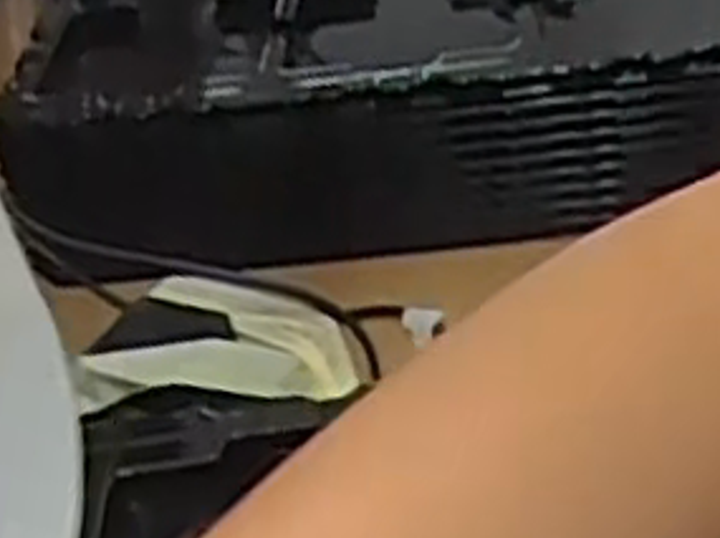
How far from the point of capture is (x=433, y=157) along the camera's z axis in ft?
2.101

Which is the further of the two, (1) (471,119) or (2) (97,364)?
(1) (471,119)

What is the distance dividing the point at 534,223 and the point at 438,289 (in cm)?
5.0

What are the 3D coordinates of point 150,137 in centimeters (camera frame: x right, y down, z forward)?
(-8.6, -5.4, 65.6)

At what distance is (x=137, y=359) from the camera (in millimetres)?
536

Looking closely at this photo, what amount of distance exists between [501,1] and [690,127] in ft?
0.401

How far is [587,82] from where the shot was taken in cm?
60.6

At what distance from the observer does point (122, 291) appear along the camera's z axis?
0.637 meters

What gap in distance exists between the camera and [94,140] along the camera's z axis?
0.659 meters

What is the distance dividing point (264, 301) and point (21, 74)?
0.209 meters

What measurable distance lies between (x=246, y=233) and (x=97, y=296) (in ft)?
0.248

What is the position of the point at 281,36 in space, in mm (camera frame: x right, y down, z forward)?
(-34, -102, 698)

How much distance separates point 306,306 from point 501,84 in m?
0.125

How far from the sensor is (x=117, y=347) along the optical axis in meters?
0.545

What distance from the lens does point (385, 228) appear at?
66.7 cm

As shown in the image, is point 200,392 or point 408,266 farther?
point 408,266

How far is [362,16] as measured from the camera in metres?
0.743

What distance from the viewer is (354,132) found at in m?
0.643

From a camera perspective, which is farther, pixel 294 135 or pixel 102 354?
pixel 294 135

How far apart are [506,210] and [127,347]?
0.613 feet

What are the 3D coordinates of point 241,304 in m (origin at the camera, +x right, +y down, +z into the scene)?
(-0.041, 0.012, 0.560)
